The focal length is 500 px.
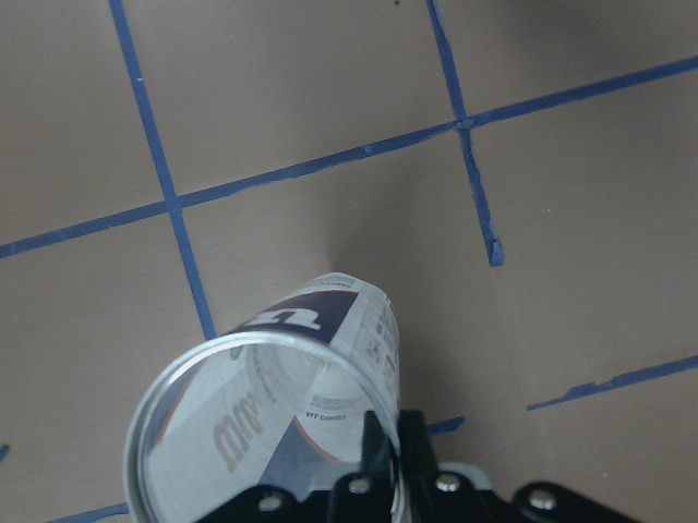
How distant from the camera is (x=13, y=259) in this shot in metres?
0.420

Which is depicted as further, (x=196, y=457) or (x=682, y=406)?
(x=682, y=406)

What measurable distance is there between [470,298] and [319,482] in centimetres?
25.3

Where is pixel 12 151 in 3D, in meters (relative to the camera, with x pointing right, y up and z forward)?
(-0.281, 0.090, 0.414)

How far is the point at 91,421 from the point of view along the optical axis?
1.405 feet

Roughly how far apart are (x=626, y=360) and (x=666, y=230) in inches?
4.38

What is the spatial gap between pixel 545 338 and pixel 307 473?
0.282m

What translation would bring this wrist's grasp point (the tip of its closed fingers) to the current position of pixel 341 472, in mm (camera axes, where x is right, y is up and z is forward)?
(-17, -27, 42)

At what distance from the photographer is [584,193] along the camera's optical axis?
1.339ft

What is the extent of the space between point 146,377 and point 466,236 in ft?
0.957

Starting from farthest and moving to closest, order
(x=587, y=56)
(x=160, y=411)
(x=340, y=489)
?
(x=587, y=56), (x=160, y=411), (x=340, y=489)

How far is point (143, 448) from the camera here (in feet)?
0.555

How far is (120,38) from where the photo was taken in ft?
1.334

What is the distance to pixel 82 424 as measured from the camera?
429mm

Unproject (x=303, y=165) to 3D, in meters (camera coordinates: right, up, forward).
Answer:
(-0.041, 0.078, 0.410)

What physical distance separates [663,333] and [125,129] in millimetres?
472

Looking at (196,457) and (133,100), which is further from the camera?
(133,100)

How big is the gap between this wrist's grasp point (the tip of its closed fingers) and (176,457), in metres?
0.078

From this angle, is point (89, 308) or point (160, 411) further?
point (89, 308)

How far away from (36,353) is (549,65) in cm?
48.5

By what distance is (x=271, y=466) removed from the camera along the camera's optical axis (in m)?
0.196

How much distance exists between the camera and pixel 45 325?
0.423 metres

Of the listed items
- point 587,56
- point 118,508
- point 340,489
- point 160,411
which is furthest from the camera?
point 118,508

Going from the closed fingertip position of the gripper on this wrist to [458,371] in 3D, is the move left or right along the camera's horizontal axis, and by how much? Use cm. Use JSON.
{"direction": "right", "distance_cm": 7.5}

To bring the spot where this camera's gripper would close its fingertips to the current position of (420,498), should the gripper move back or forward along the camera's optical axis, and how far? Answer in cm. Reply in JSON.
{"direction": "back", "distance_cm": 4.7}

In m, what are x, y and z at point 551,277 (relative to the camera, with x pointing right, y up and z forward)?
(0.162, -0.014, 0.413)

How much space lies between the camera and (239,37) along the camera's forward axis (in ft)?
1.328
